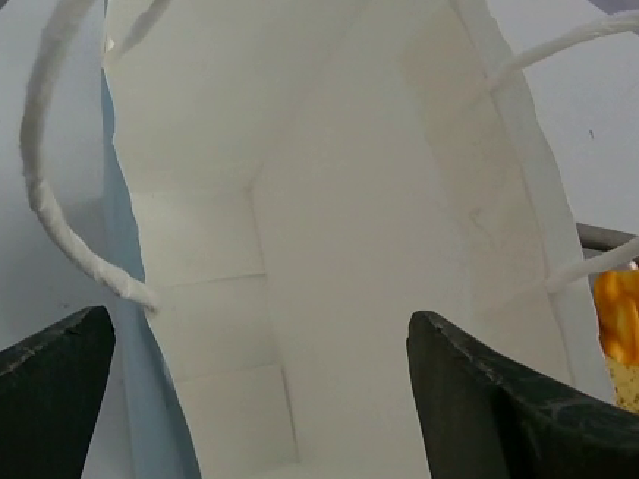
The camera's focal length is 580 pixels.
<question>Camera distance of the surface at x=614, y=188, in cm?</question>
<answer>59.6 cm</answer>
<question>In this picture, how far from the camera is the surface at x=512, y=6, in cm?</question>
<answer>61.9 cm</answer>
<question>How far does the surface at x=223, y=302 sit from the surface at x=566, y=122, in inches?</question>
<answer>15.9 in</answer>
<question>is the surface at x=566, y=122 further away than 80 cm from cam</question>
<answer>No</answer>
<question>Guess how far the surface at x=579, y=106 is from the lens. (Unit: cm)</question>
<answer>61.2 cm</answer>
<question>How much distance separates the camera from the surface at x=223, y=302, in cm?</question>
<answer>40.6 cm</answer>
